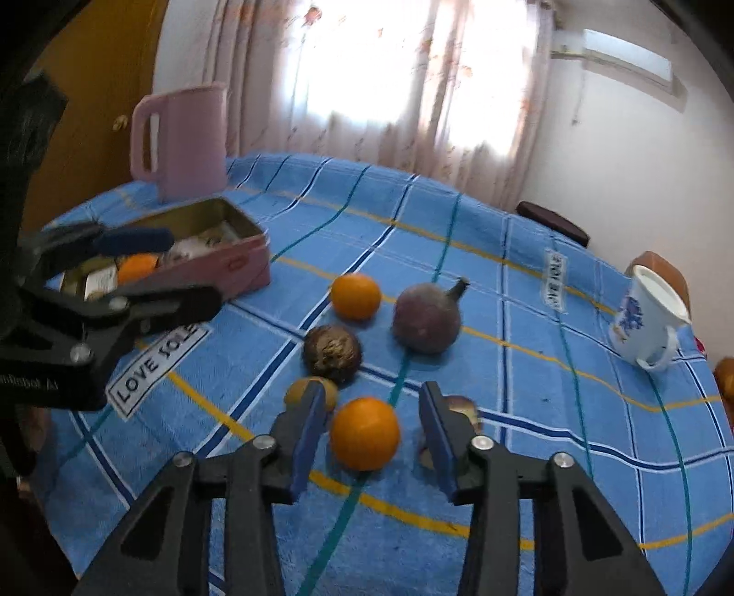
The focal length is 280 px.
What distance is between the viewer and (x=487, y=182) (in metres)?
1.779

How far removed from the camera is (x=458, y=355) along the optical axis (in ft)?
0.665

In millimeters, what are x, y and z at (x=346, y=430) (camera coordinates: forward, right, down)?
(124, -11, 53)

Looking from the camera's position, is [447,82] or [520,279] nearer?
[520,279]

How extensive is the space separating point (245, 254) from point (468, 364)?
19.0cm

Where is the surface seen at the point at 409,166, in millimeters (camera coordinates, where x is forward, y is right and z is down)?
(1290, 201, -765)

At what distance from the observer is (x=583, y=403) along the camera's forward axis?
6.85 inches

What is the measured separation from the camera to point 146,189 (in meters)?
0.386

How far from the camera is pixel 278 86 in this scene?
0.766 m

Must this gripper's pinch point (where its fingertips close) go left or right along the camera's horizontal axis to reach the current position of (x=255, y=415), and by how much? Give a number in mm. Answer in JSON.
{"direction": "left", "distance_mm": 66}

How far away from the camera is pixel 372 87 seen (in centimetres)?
97.2

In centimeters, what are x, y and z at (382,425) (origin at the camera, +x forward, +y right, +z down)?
(12.4, 0.6, 5.1)

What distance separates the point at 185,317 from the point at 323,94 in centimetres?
122.1

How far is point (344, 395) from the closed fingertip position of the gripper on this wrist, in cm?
4.1

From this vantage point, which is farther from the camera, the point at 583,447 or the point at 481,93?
the point at 481,93

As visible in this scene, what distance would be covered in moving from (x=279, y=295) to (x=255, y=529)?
0.200 meters

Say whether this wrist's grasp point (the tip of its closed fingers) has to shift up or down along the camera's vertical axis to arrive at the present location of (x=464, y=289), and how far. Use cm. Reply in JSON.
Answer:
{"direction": "up", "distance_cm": 5.5}

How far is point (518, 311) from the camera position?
0.263m

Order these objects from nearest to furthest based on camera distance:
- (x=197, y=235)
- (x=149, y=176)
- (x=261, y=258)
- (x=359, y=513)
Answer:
(x=359, y=513) < (x=261, y=258) < (x=197, y=235) < (x=149, y=176)

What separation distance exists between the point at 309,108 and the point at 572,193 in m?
2.066

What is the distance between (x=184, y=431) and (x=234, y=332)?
0.084 metres

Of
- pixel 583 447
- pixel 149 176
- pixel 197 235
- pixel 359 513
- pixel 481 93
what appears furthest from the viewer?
pixel 481 93

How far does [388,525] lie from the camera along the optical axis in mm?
107

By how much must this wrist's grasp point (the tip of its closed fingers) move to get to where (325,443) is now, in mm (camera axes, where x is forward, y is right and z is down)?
(9, -25, 32)

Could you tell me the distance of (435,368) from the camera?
0.191 meters

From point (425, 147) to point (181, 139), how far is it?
1.301 m

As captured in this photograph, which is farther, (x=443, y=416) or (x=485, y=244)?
(x=485, y=244)
